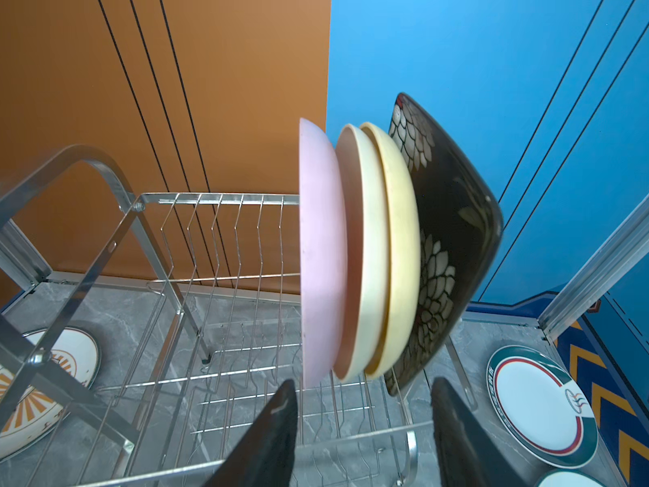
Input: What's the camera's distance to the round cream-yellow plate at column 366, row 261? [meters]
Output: 0.148
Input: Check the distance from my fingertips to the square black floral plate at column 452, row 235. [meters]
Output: 0.126
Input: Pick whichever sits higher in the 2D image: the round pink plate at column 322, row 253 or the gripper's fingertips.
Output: the round pink plate at column 322, row 253
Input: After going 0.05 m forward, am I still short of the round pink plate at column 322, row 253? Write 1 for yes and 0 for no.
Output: 1
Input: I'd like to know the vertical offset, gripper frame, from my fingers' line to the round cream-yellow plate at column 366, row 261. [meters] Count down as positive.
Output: -0.009
